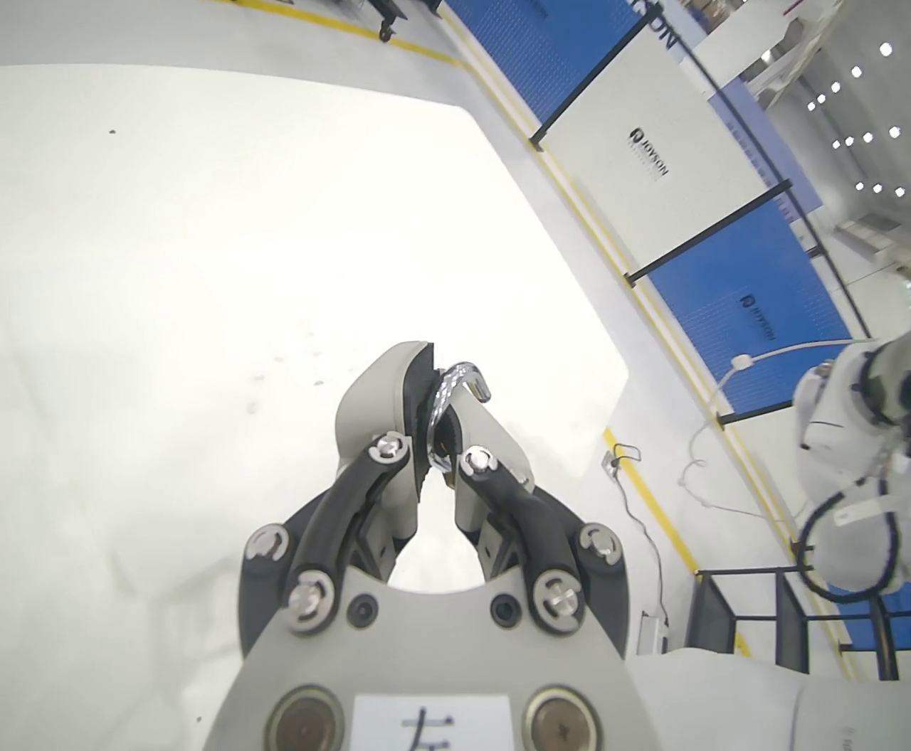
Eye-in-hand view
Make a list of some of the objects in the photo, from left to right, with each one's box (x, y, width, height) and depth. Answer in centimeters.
blue partition panel: [449, 0, 189, 122]; 238.3 cm
white partition panel: [546, 32, 219, 233]; 231.4 cm
white power strip: [636, 612, 32, 43]; 131.8 cm
blue partition panel: [648, 202, 201, 210]; 234.9 cm
black metal frame: [685, 566, 226, 115]; 131.6 cm
blue partition panel: [709, 79, 113, 144]; 323.0 cm

